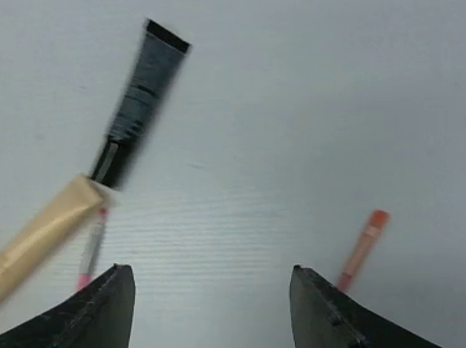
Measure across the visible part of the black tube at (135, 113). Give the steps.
True span ≈ 9.5 cm
Endpoints: (107, 185), (169, 31)
Apparent span = sqrt((169 - 107)^2 + (185 - 31)^2) = 166 px
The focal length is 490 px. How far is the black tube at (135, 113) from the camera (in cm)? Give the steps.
Depth = focal length * true span / apparent span = 490 * 9.5 / 166 = 28.0 cm
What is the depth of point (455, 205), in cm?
25.6
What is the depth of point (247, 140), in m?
0.28
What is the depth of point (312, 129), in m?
0.27
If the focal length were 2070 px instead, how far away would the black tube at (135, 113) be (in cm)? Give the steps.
Depth = focal length * true span / apparent span = 2070 * 9.5 / 166 = 118.5 cm
